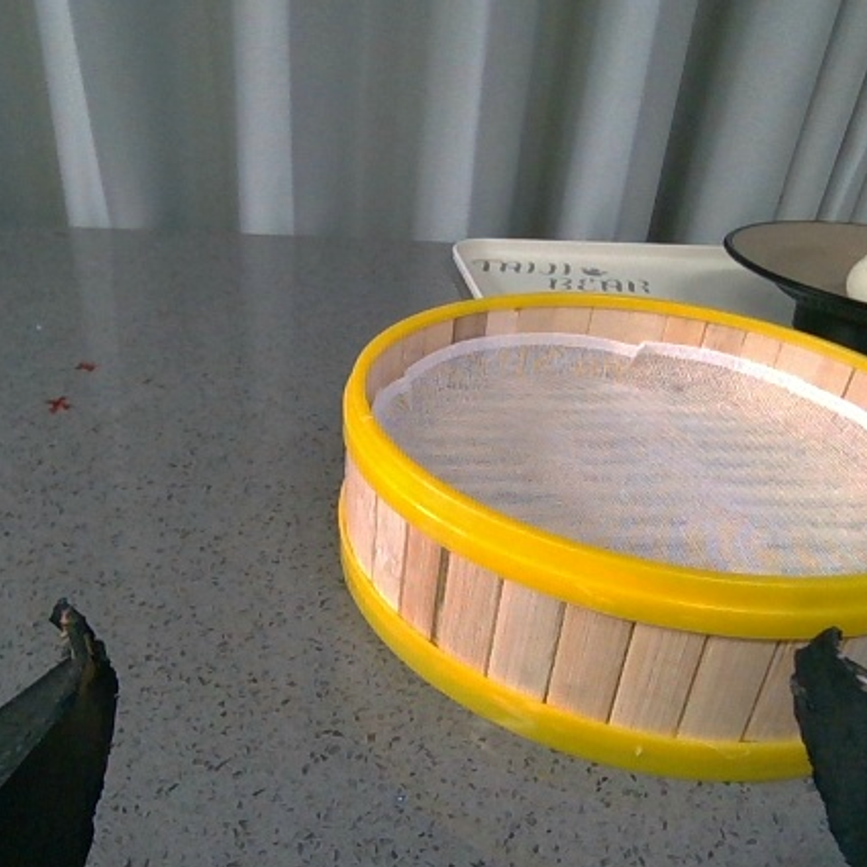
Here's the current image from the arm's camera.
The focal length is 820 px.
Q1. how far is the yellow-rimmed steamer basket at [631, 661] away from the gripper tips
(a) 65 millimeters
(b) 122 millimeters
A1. (b) 122 millimeters

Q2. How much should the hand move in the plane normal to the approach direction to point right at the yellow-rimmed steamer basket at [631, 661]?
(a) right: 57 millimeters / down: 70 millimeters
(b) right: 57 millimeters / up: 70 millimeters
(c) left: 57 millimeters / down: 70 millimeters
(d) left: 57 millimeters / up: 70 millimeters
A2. (a) right: 57 millimeters / down: 70 millimeters

